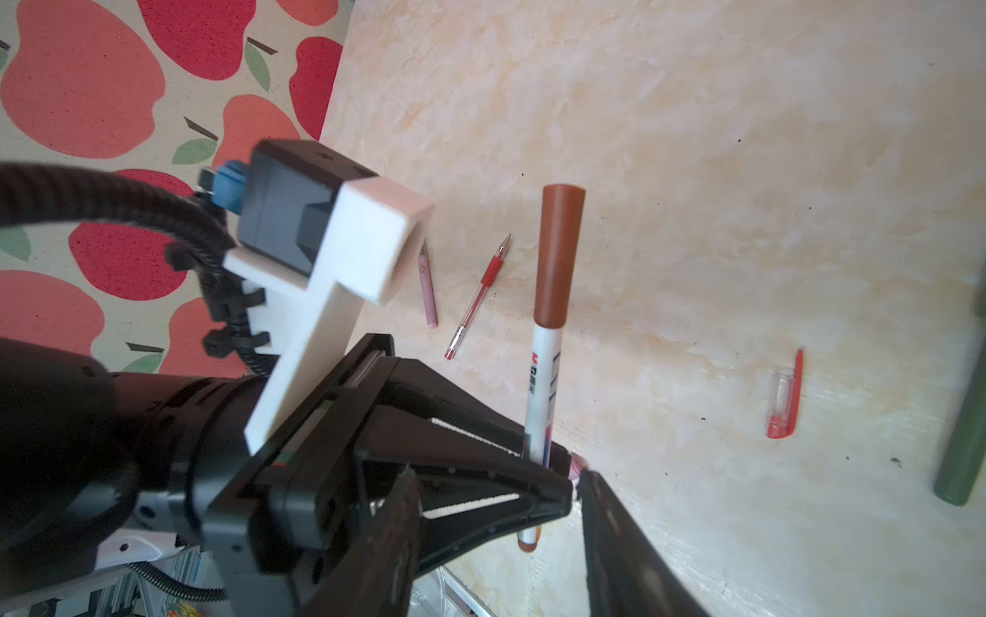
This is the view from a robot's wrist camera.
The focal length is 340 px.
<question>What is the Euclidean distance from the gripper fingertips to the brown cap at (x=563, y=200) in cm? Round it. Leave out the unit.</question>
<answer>8</answer>
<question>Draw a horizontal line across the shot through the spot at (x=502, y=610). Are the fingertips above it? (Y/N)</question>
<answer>Y</answer>
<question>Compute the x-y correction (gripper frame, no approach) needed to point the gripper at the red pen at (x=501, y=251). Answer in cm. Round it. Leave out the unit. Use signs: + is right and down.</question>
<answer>[1, 3]</answer>
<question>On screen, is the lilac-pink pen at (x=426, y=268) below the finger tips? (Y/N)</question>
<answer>N</answer>
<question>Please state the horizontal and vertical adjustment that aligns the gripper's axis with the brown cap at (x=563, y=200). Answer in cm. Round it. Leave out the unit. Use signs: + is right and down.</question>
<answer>[2, -7]</answer>
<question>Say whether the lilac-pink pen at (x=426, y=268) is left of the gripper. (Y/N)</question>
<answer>Y</answer>
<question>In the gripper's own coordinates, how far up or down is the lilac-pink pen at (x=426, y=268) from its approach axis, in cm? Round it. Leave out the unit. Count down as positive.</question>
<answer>7</answer>
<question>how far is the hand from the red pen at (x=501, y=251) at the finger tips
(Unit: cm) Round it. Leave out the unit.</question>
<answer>27</answer>
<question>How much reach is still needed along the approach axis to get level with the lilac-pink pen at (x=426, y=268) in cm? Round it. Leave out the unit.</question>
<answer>31</answer>
